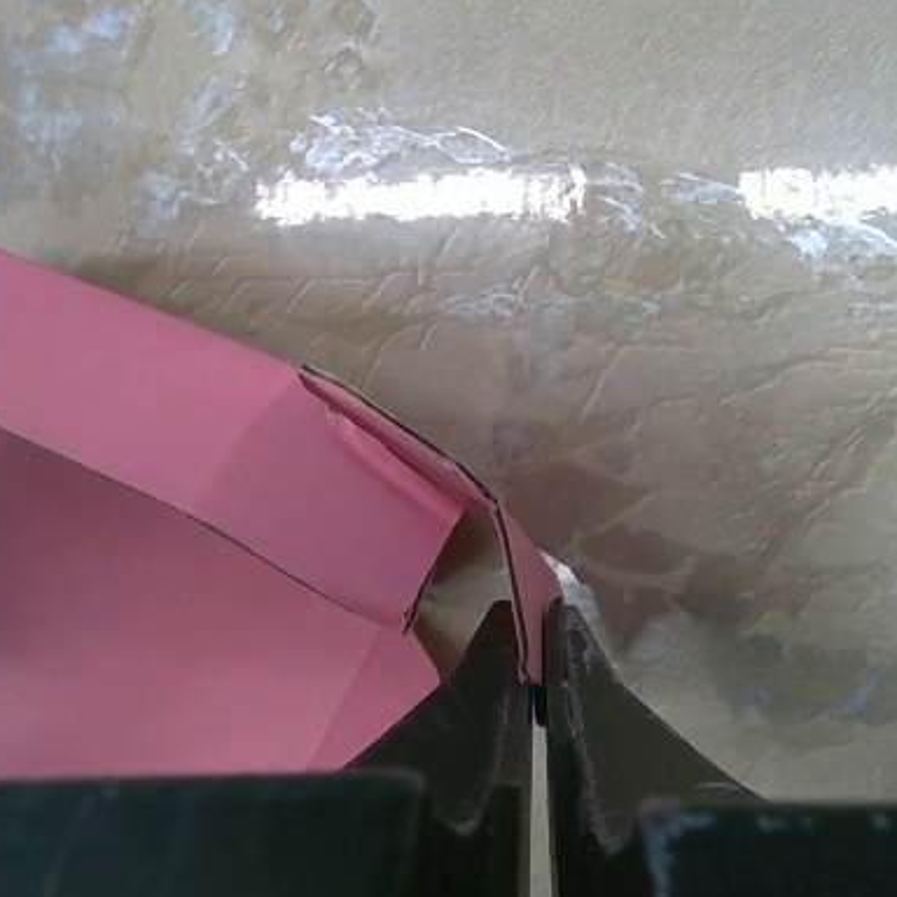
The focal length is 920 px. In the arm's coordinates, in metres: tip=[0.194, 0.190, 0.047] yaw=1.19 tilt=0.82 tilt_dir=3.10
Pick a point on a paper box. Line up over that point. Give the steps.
Paper box: pixel (106, 540)
Where the gripper would land: (604, 583)
Gap right in the image: about -0.104 m
Gap up in the image: about 0.007 m
Image right, in the arm's axes = (cos(yaw), sin(yaw)) = (cos(1.19), sin(1.19)) = (0.372, 0.928)
Image up, in the arm's axes = (-sin(yaw), cos(yaw)) = (-0.928, 0.372)
Move = gap right * image right + gap up * image up = -0.104 * (0.372, 0.928) + 0.007 * (-0.928, 0.372) = (-0.045, -0.094) m
Target = tip + move = (0.194, 0.190) + (-0.045, -0.094) = (0.149, 0.096) m
Distance to move = sqrt((-0.045)^2 + (-0.094)^2) = 0.104 m
Lined up already (within 0.02 m)? 0.104 >= 0.02, so no
